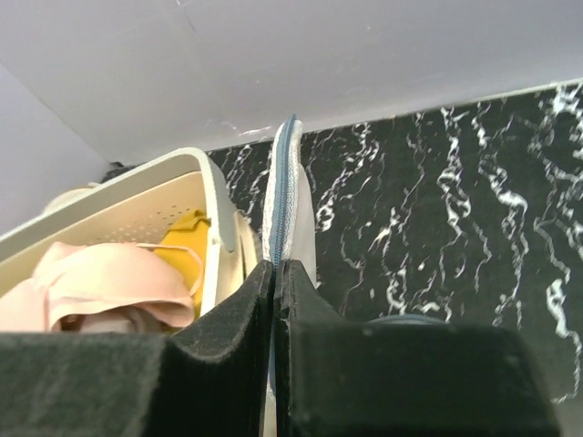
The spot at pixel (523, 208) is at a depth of 16.0 inches.
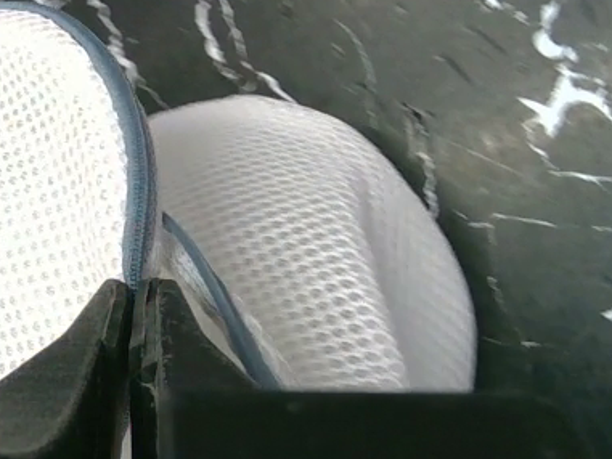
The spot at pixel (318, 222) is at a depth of 7.6 inches.
